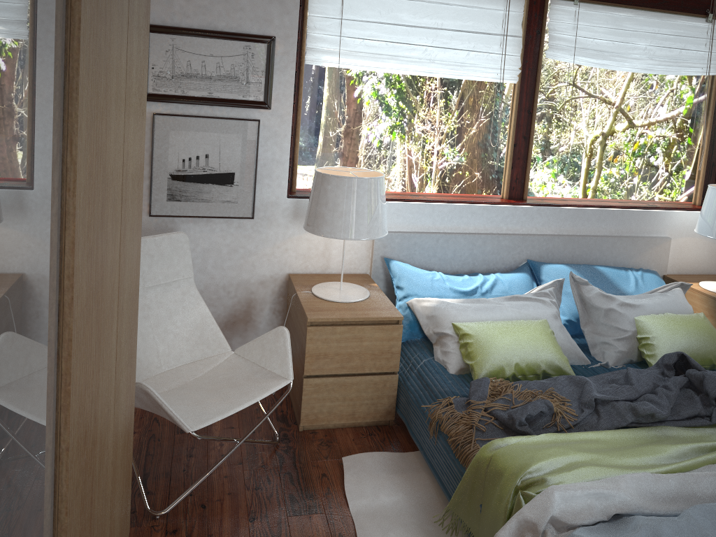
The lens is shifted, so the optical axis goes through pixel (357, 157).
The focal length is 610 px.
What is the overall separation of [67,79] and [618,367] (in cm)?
284

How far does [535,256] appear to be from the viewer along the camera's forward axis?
11.4 feet

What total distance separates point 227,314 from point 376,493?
48.6 inches

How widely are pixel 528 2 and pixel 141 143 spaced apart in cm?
262

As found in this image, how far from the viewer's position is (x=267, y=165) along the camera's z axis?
308cm

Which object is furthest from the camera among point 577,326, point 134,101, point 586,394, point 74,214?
point 577,326

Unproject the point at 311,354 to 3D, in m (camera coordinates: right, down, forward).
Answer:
(-0.20, 0.84, 2.59)

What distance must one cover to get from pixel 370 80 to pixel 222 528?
215 centimetres

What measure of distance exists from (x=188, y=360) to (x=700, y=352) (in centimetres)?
231

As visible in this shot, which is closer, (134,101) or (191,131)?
(134,101)

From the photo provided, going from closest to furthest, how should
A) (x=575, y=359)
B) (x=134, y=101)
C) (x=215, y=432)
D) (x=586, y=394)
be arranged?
(x=134, y=101) → (x=586, y=394) → (x=215, y=432) → (x=575, y=359)

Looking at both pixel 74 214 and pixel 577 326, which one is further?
pixel 577 326

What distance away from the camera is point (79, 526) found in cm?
86

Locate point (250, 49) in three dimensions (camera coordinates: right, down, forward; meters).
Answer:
(-0.52, -0.53, 2.96)

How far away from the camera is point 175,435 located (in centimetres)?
254

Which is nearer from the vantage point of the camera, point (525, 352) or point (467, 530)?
point (467, 530)

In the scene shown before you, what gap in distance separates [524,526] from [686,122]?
296 cm

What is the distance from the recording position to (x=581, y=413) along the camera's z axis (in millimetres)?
2232

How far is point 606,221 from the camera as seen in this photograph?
361 cm

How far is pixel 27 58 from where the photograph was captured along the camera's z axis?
1.79 feet

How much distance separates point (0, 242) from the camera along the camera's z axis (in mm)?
497

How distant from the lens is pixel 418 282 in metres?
3.06

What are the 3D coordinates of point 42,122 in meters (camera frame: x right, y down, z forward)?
(-0.31, -0.04, 0.61)
